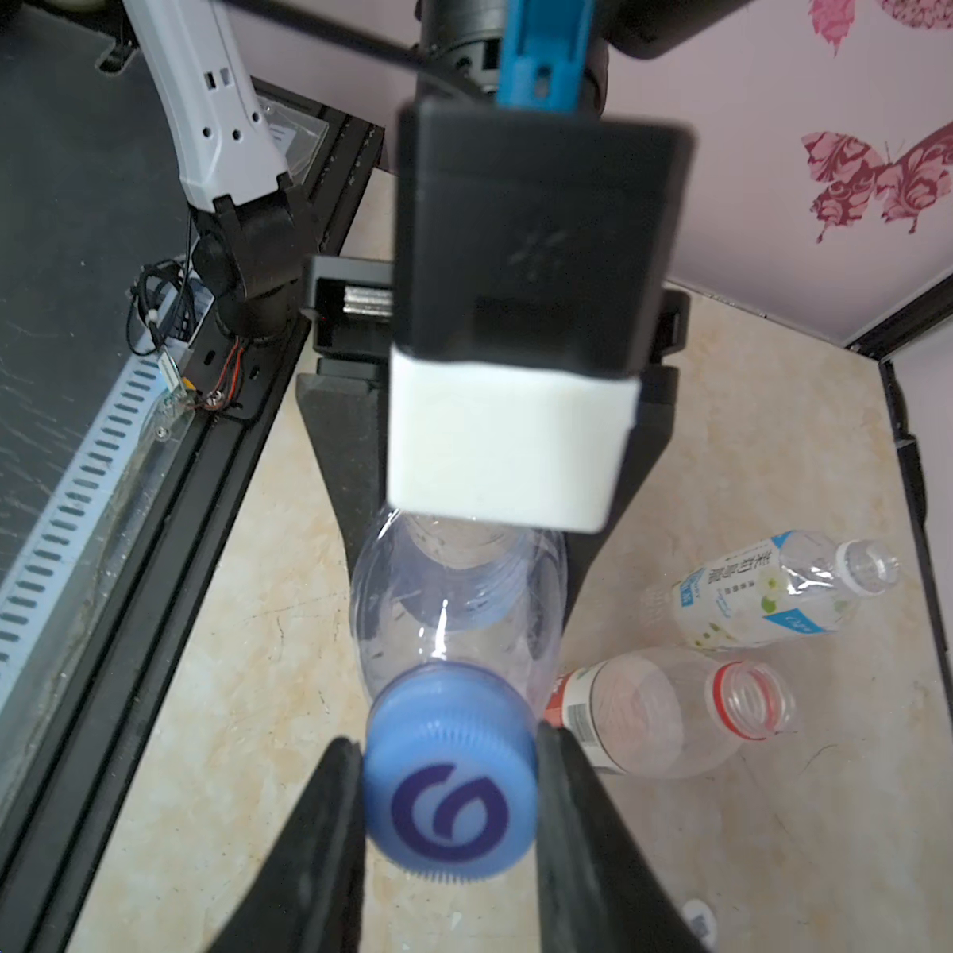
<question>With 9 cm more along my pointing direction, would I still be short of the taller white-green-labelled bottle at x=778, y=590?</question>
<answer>Yes.</answer>
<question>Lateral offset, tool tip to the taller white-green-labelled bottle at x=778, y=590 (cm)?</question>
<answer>20.9 cm right.</answer>
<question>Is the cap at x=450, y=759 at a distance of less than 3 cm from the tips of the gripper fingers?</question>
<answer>Yes.</answer>
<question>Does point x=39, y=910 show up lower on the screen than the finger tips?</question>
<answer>Yes.</answer>
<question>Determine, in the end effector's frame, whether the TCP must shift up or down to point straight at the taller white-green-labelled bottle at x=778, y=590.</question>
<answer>Down.</answer>
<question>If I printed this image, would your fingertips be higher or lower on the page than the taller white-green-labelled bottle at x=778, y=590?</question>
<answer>Lower.</answer>
